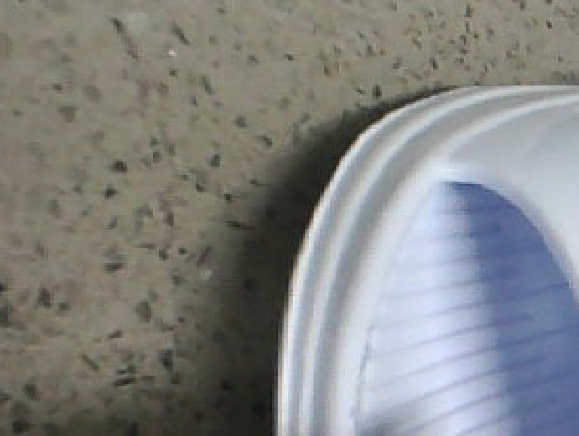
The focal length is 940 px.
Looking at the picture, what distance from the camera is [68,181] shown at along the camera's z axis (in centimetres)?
14.3

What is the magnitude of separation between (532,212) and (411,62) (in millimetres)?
50

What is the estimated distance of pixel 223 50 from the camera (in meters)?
0.16

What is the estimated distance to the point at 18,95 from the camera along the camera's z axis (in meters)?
0.14

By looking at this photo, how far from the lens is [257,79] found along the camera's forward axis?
16.2 cm

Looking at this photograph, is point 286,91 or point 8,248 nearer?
point 8,248

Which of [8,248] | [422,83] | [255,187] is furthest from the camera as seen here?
[422,83]

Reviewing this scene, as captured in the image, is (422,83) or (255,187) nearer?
(255,187)

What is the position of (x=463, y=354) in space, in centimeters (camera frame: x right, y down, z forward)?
(2.7, 2.1, 14.5)

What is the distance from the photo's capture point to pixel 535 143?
5.90 inches

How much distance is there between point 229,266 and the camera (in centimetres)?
15.3

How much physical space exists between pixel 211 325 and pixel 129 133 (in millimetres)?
32

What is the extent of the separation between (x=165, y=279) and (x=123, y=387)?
0.02m

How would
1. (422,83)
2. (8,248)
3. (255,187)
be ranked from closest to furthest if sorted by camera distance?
(8,248)
(255,187)
(422,83)

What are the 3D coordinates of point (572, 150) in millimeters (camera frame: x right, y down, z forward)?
(45, -11, 148)

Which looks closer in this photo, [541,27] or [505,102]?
[505,102]

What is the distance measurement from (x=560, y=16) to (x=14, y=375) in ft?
0.44

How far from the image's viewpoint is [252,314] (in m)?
0.15

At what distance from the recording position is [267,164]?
16.0cm

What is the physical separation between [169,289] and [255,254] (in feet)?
0.05

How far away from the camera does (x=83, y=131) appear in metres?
0.14

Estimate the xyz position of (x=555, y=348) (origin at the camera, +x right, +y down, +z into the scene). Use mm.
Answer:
(42, 20, 144)
